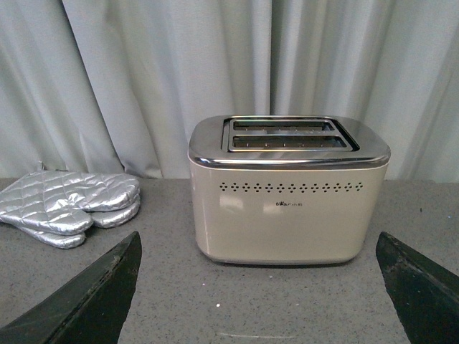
[INFO] axial distance tip to the toaster (centimetres): 21
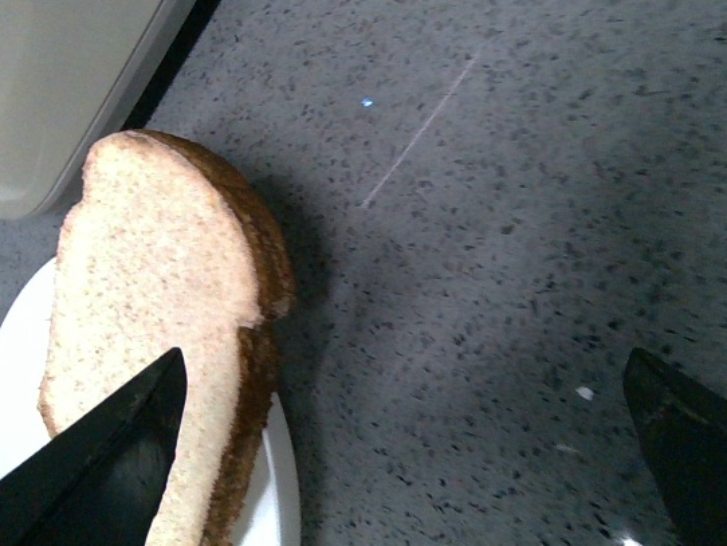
[INFO] axial distance tip to the bread (centimetres): 5
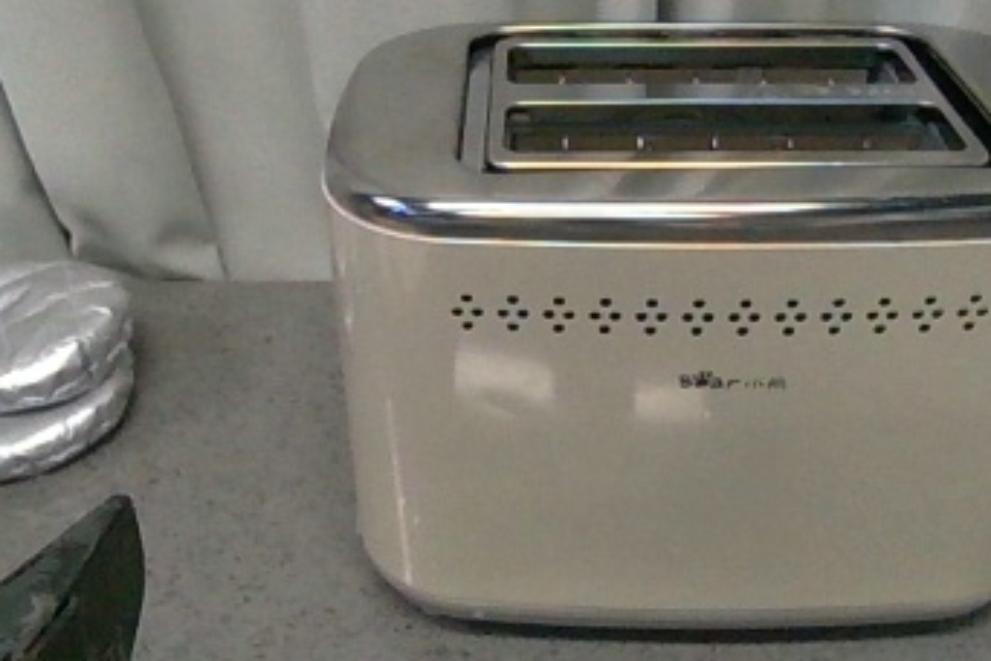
[INFO] axial distance tip to the toaster (centimetres): 21
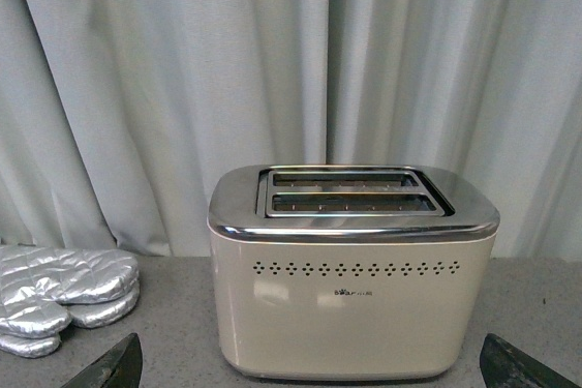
[INFO] axial distance tip to the toaster (centimetres): 21
